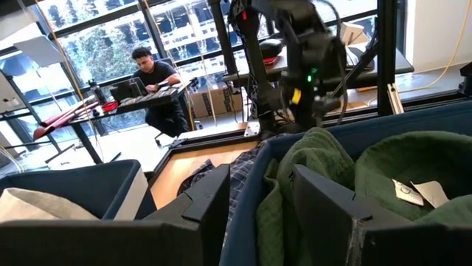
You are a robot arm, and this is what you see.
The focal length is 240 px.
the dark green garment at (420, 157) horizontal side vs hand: Right
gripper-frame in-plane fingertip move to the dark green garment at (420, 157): Right: 6.3 in, down: 1.6 in
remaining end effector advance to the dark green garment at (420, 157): 4.1 in
